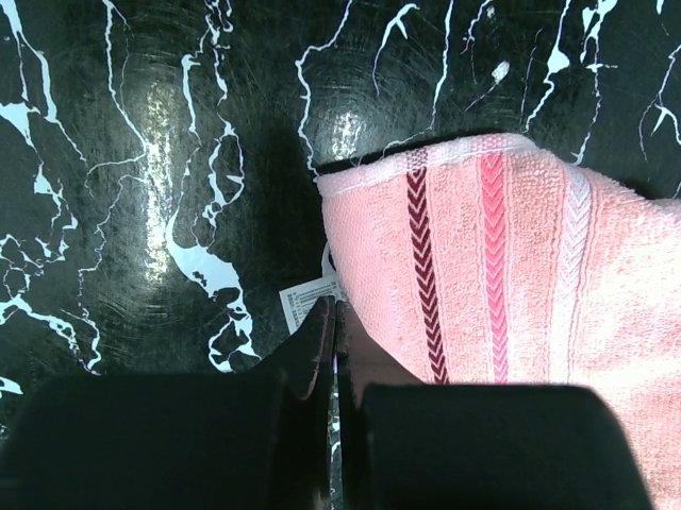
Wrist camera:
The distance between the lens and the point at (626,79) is 5.8 inches.
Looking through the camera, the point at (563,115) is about 5.9 inches away.
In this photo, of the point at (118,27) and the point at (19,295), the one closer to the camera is the point at (118,27).
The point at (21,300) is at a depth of 5.5 inches.
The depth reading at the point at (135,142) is 5.0 inches.
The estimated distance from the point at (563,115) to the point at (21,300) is 7.9 inches.
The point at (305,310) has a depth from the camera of 5.1 inches.
